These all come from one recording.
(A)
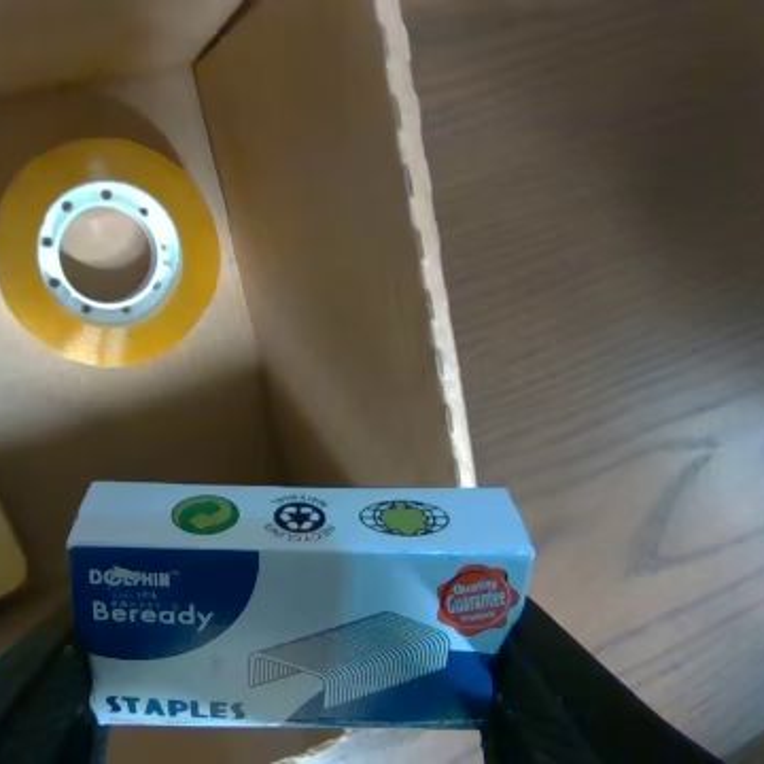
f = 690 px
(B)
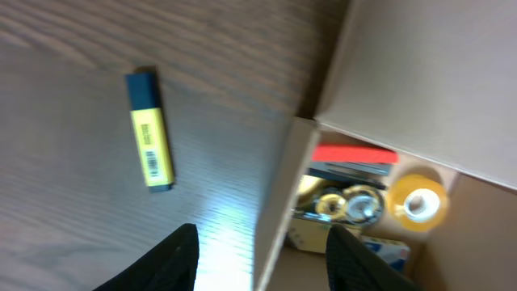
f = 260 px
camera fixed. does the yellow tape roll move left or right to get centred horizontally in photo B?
left
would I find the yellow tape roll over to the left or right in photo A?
left
